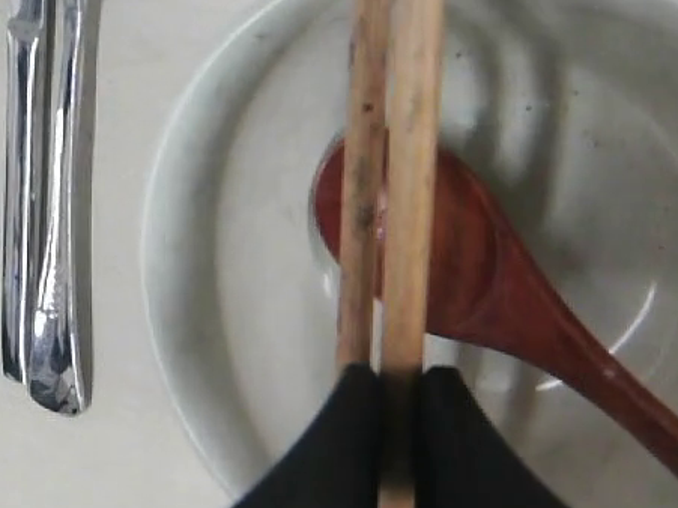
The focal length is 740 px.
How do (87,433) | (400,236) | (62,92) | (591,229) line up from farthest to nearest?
(87,433) > (62,92) > (591,229) > (400,236)

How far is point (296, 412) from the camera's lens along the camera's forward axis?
0.549 ft

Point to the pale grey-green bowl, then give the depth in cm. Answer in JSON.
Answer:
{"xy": [200, 220], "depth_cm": 15.1}

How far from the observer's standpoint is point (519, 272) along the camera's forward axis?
143 mm

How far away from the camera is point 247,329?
0.546ft

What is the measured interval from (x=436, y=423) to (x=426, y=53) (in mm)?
52

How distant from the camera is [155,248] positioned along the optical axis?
0.15 m

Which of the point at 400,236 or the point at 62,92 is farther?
the point at 62,92

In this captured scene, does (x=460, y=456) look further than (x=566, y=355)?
No

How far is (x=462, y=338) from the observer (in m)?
0.15

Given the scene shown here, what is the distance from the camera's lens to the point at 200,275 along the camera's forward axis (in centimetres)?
15.5

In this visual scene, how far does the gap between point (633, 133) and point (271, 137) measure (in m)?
0.07

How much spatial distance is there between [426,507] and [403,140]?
0.168 feet

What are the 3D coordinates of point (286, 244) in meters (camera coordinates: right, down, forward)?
(-0.012, -0.002, 0.176)

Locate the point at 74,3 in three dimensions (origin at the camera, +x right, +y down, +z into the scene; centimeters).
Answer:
(-6.9, -6.5, 19.7)

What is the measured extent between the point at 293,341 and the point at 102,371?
0.09 metres

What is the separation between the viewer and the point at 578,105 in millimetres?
153

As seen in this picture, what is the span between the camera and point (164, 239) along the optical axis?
147mm
